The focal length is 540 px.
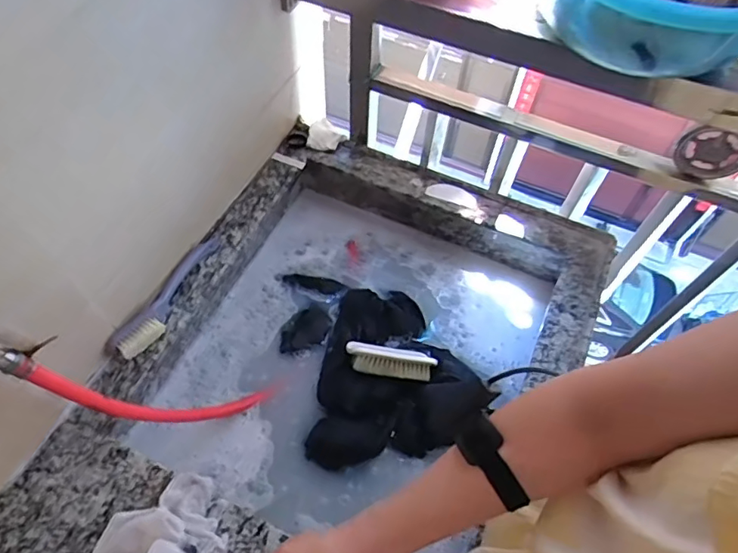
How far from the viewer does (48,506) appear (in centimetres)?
63.3

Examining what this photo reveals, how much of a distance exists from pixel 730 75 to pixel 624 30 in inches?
7.06

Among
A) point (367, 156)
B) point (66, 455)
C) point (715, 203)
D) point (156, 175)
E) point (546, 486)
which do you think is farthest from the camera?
point (367, 156)

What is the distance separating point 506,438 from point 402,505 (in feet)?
0.361

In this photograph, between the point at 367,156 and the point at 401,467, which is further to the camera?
the point at 367,156

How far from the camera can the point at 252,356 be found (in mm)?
880

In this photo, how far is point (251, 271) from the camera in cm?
96.3

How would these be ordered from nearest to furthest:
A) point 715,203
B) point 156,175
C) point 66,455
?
point 66,455, point 715,203, point 156,175

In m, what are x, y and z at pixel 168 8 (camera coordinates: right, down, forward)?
(-0.265, -0.354, 0.710)

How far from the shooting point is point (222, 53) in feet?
2.599

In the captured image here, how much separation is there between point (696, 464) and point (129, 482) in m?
0.601

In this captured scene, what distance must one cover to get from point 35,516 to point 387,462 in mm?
446

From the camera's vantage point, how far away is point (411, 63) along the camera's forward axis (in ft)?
4.148

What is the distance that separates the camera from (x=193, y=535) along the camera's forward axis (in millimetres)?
608

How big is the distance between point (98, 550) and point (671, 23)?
830 mm

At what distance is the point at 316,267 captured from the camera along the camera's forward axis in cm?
97.1

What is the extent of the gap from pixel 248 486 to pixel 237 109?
1.904 ft

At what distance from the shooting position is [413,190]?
0.924 m

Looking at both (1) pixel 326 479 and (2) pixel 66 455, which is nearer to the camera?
(2) pixel 66 455

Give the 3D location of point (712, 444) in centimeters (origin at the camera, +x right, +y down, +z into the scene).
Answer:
(20.8, 10.2, 32.5)

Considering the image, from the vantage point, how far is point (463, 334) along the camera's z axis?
3.003 feet

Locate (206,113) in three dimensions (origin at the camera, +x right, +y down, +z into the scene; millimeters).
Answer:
(-258, -258, 849)

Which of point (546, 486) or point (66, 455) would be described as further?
point (66, 455)
